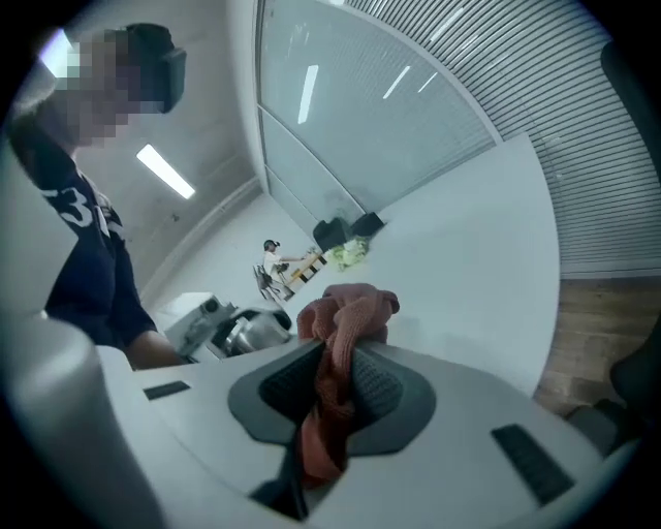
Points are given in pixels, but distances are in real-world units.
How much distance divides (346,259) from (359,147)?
2.677ft

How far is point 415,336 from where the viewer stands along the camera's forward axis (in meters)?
0.169

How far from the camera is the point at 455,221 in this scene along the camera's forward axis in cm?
27.8

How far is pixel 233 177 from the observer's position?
2835mm

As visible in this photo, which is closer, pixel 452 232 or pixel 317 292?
pixel 452 232

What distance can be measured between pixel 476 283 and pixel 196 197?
398.2 cm

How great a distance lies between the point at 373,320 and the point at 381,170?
1076 mm

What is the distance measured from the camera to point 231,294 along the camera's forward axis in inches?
122.24

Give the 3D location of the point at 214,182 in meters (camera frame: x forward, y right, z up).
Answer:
(2.506, -2.414, 1.655)

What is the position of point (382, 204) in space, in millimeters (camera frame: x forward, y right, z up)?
(1133, 376, 462)

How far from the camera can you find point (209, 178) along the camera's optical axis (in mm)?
2304

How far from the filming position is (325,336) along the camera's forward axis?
0.314 ft

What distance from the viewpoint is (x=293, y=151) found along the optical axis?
1389 mm

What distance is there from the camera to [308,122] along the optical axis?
0.967 meters

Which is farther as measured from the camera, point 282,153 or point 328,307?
point 282,153

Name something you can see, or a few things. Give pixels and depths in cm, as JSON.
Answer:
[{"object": "rust-orange cloth", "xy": [342, 324], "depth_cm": 9.3}]

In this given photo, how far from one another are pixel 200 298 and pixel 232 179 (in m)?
3.855

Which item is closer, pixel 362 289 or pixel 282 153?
pixel 362 289
